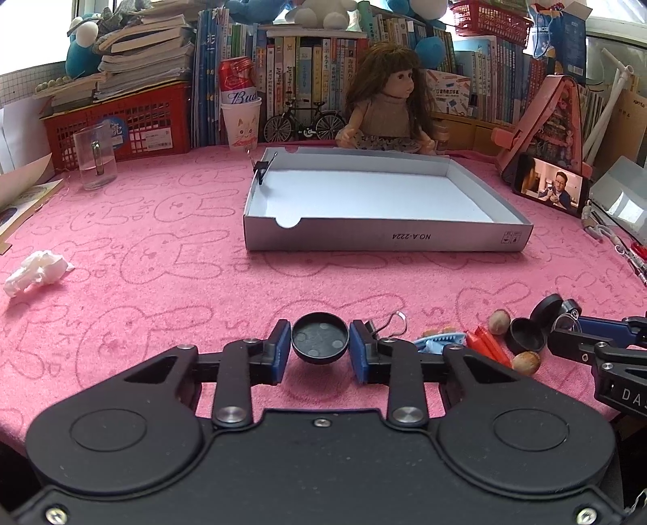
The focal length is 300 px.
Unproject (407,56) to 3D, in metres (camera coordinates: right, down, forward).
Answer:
(0.152, -0.353, 0.436)

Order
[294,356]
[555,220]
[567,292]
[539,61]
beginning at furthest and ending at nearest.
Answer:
[539,61] → [555,220] → [567,292] → [294,356]

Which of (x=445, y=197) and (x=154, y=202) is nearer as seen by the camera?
(x=154, y=202)

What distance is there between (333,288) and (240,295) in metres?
0.072

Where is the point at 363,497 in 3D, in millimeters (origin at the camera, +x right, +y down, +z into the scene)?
(7, 40, 38)

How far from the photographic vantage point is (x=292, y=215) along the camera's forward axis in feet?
1.039

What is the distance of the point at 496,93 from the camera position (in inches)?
23.03

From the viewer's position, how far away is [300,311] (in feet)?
0.700

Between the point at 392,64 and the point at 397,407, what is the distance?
1.762ft

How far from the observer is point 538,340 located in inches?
7.27

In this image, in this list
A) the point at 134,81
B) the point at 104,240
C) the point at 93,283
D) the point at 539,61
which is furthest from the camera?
the point at 539,61

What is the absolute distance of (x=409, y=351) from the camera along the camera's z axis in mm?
93

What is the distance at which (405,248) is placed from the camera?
27.8cm

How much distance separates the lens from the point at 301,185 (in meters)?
0.396

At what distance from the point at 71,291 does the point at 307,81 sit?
0.594 meters

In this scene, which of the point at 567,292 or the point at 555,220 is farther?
the point at 555,220

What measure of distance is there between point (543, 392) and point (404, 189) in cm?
38.3

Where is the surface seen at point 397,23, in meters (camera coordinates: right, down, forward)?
(0.173, -0.532, 0.525)

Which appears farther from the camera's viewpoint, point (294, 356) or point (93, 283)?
point (93, 283)

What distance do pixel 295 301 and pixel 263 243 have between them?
69 millimetres

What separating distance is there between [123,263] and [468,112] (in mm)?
729

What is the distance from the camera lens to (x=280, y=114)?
58.7cm

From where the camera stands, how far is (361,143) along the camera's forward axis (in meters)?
0.544
